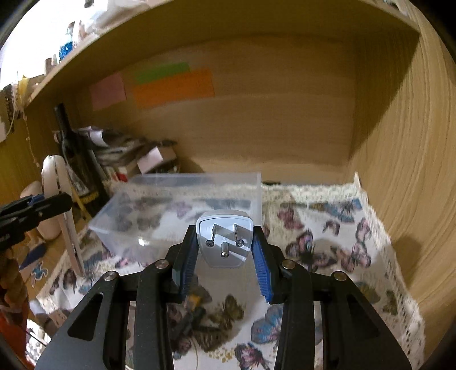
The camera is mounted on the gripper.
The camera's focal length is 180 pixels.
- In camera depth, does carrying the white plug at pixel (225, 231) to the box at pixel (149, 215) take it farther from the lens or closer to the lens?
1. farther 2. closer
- 1.
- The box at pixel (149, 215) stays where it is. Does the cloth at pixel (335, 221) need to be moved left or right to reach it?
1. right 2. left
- 2.
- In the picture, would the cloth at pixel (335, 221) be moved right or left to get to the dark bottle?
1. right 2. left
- 2.
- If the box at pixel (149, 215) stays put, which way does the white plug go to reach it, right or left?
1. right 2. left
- 2.
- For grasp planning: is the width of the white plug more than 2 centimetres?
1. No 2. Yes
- 2.
